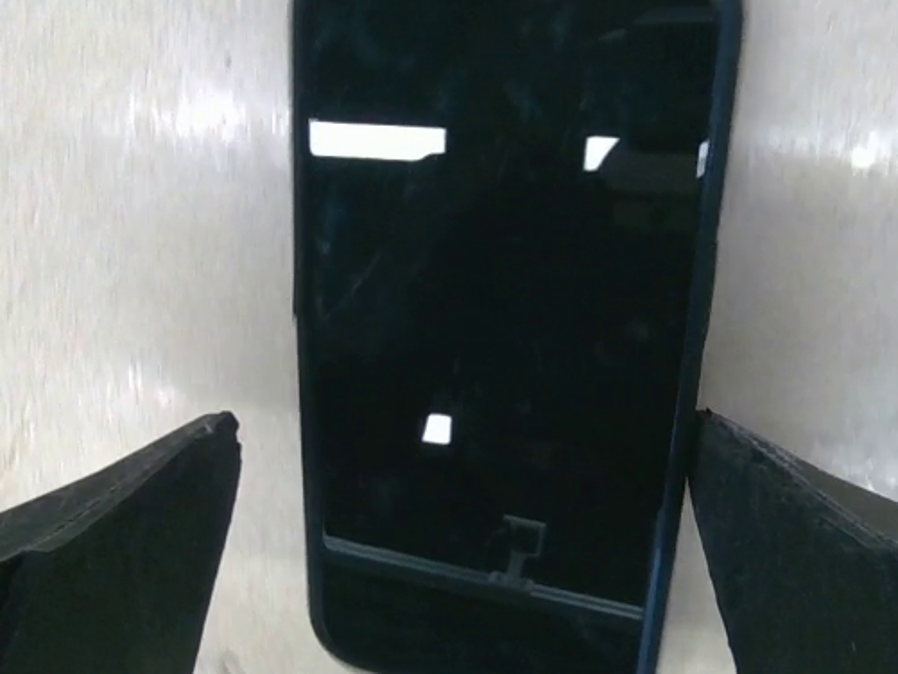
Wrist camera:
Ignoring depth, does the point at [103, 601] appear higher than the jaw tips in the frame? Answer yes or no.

no

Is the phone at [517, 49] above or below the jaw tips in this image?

above

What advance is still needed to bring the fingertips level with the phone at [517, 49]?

4.1 cm

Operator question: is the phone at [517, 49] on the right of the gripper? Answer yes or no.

yes

